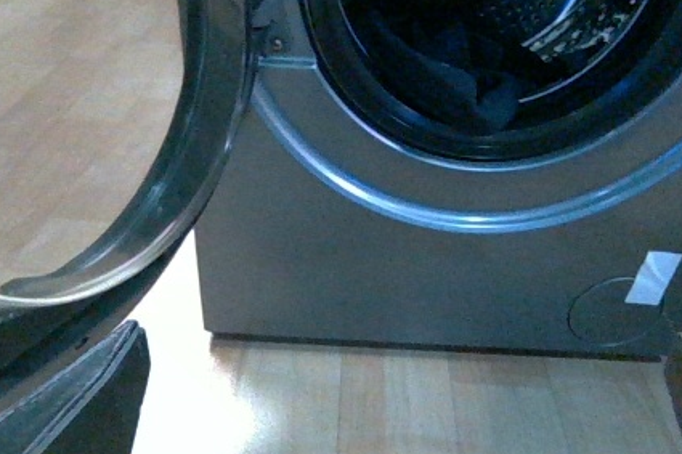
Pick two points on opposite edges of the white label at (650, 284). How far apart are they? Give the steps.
Actual size: about 6.7 cm
Edge pixels: (641, 304), (666, 252)
Size in the image = sqrt((666 - 641)^2 + (304 - 252)^2) = 58 px
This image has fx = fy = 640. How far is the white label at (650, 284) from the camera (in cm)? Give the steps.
Distance from the camera = focal length * actual size / size in the image = 640 * 6.7 / 58 = 73.9 cm
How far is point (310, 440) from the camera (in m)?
0.762
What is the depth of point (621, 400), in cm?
82.3
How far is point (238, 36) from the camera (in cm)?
56.0
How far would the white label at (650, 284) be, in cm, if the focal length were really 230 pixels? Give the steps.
Distance from the camera = focal length * actual size / size in the image = 230 * 6.7 / 58 = 26.6 cm
